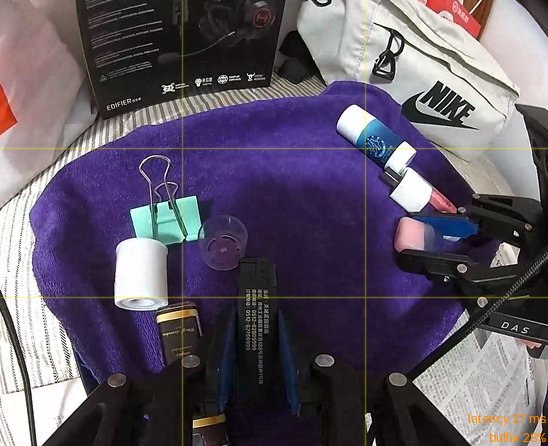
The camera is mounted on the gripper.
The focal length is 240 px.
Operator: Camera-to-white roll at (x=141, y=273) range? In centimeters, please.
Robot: about 10.0 cm
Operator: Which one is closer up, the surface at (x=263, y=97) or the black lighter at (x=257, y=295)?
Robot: the black lighter at (x=257, y=295)
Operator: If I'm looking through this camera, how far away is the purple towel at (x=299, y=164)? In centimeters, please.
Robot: about 19.3 cm
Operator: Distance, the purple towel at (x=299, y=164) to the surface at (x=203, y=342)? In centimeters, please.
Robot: about 15.2 cm
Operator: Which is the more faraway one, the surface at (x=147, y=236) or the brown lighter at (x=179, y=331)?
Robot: the surface at (x=147, y=236)
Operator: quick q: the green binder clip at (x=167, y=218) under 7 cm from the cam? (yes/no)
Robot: no
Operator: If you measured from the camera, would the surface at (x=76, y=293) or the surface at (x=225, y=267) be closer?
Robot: the surface at (x=76, y=293)
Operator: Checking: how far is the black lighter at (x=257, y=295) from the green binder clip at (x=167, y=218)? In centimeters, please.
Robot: about 6.7 cm
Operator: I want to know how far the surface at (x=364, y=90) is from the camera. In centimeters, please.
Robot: about 23.5 cm
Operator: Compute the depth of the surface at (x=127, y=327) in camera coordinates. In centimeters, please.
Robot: about 10.4 cm
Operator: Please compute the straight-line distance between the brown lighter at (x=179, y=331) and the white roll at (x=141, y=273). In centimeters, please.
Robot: about 3.3 cm
